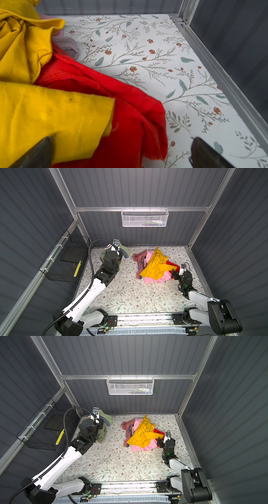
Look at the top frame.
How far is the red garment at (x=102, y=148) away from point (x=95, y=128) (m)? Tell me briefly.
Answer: I'd say 0.027m.
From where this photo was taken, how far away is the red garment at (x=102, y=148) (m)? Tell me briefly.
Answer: I'd estimate 0.141m.
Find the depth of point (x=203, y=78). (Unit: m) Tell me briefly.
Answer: I'd estimate 0.304m.
